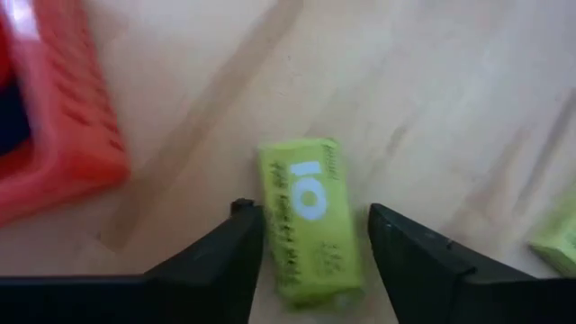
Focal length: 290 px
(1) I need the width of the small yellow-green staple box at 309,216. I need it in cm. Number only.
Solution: 3.0
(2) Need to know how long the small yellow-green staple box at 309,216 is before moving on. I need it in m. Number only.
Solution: 0.057
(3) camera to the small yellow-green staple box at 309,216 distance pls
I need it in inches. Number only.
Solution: 3.9
